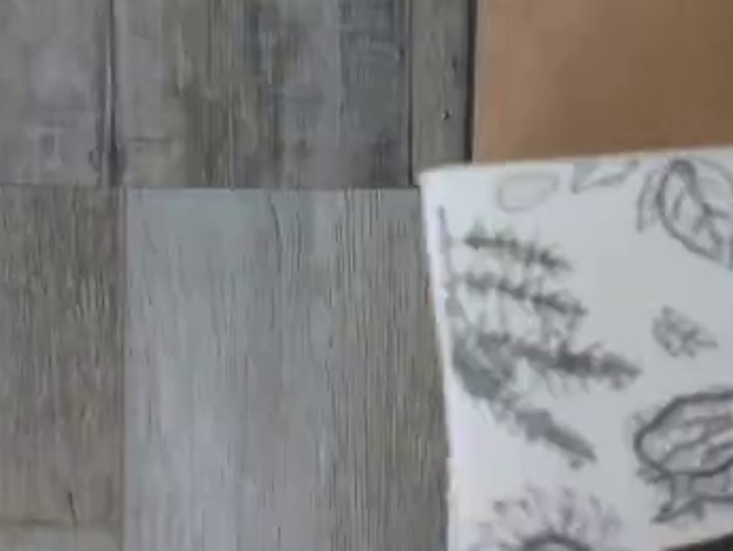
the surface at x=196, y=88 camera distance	369 mm
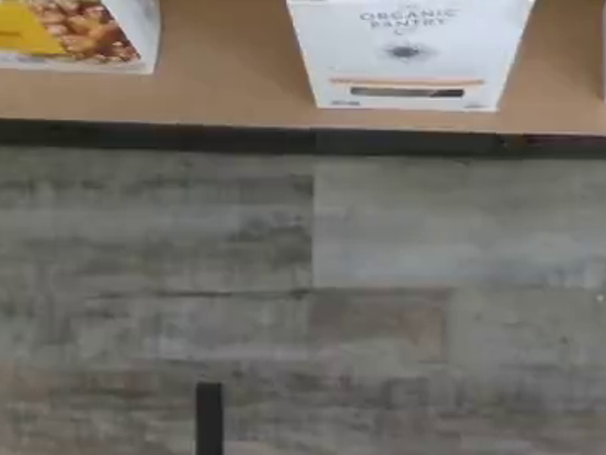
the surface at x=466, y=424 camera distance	693 mm
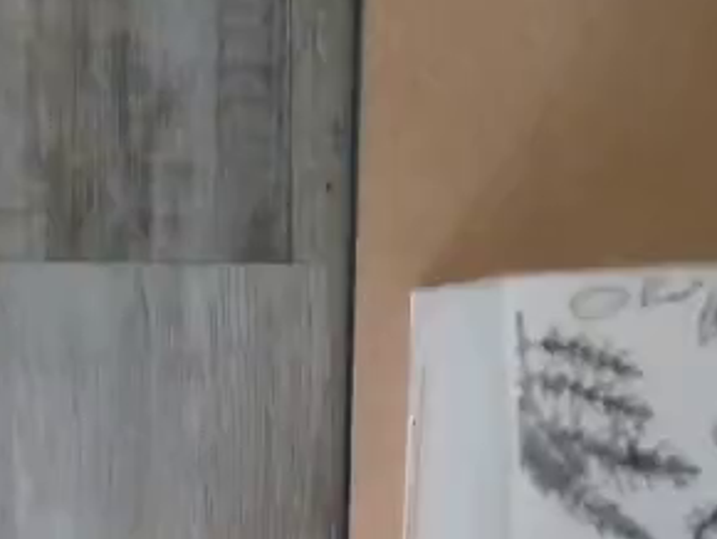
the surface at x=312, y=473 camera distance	396 mm
